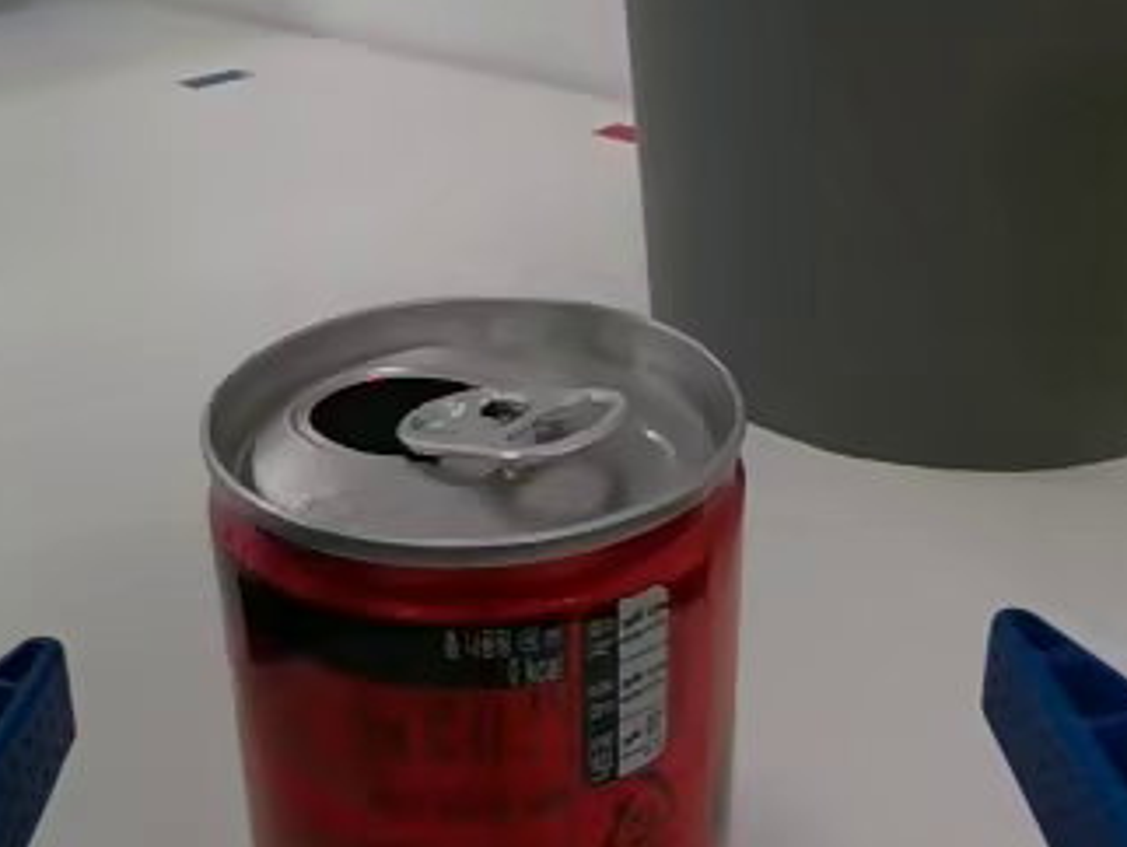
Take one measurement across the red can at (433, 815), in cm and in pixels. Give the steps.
Real size ≈ 4.6 cm
Edges: (253, 815), (726, 815)
Size in pixels = 726 - 253 = 473 px
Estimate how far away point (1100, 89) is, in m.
0.279
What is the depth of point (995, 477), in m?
0.318
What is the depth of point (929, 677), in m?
0.253
